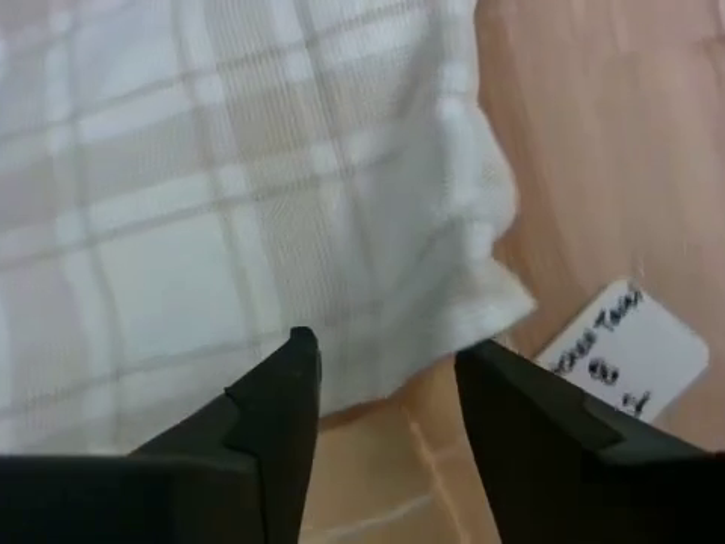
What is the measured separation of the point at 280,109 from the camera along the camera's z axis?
0.166 m

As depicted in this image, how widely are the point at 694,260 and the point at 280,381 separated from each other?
0.142 meters

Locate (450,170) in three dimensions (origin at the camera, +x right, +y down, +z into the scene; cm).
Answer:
(2.4, -2.8, 13.5)

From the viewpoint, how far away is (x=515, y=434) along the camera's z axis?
7.9cm

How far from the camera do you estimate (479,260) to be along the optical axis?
5.13 inches

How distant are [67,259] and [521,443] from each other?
0.164 metres

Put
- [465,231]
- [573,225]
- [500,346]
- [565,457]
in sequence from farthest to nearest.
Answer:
1. [573,225]
2. [465,231]
3. [500,346]
4. [565,457]

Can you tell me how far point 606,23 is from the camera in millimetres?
168

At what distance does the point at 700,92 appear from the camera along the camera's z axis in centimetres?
16.1

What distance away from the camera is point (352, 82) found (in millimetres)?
161

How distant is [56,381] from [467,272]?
0.142 meters

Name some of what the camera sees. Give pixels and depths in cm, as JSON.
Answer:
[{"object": "small white label", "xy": [629, 351], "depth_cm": 15.3}]

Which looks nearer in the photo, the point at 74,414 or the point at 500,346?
the point at 500,346

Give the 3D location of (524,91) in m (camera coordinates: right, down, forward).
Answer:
(0.056, -0.062, 0.169)

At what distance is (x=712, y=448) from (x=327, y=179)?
0.473 ft

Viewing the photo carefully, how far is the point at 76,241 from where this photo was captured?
172mm

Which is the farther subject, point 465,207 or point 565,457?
point 465,207

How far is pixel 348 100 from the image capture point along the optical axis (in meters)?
0.161
